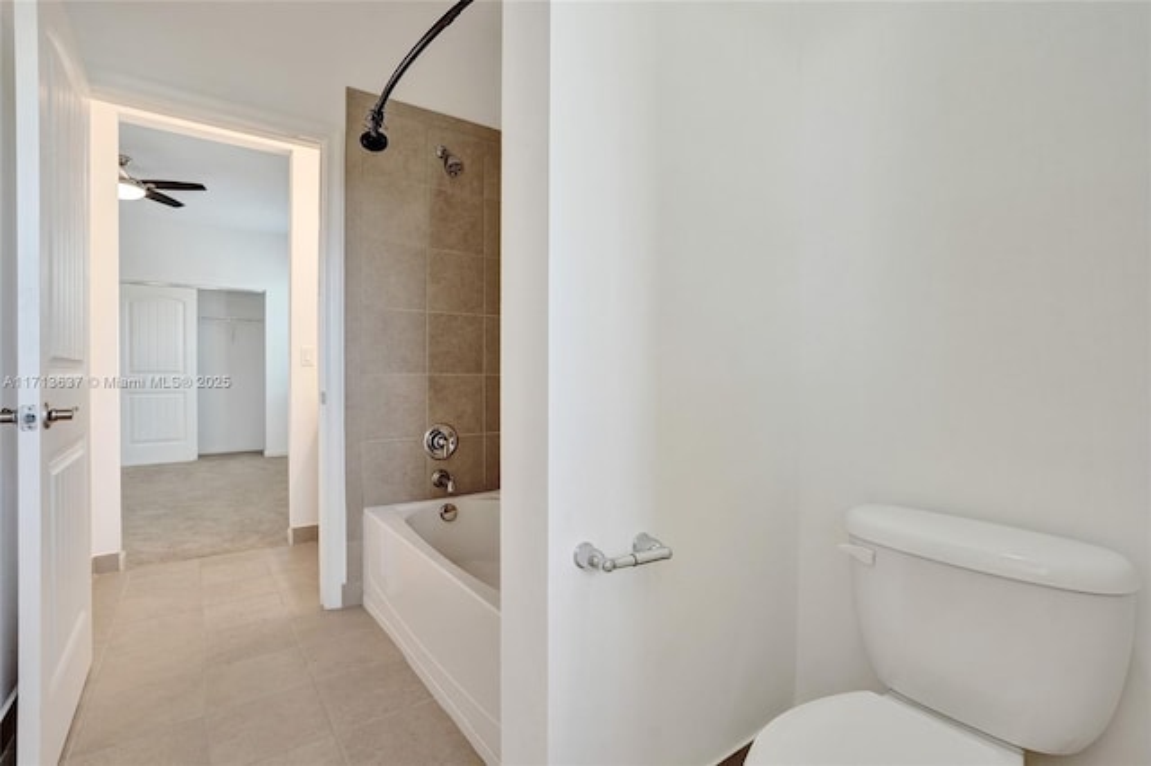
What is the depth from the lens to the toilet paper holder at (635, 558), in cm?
97.0
